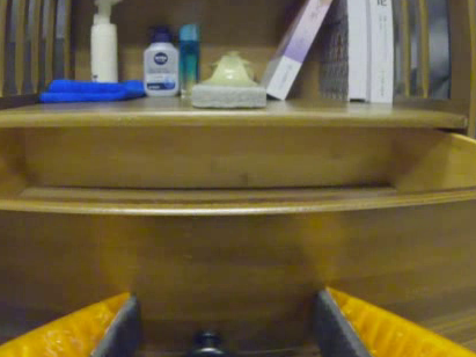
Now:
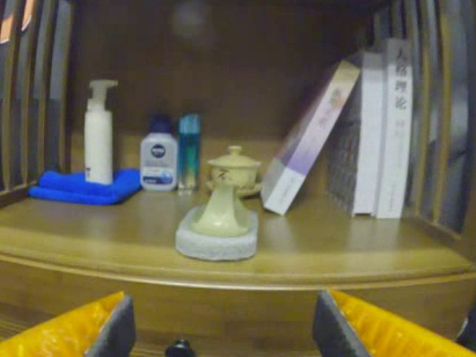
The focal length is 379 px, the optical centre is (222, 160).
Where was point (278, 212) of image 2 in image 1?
[279, 97]
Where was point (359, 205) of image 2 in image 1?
[353, 92]
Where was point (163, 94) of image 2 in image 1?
[163, 13]
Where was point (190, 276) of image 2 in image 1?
[211, 120]
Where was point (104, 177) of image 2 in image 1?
[111, 79]
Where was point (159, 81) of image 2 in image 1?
[158, 2]
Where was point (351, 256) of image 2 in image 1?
[353, 111]
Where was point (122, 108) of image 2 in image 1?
[125, 24]
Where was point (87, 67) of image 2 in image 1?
out of view
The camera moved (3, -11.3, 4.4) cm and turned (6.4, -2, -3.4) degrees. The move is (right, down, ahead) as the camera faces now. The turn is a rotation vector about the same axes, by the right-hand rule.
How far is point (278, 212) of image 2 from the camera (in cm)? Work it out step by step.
In image 1: (279, 97)
Lens distortion: too large to triangulate
Depth ≈ 49.3 cm
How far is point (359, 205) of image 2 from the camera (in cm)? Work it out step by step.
In image 1: (353, 92)
Lens distortion: too large to triangulate
Depth ≈ 48.3 cm
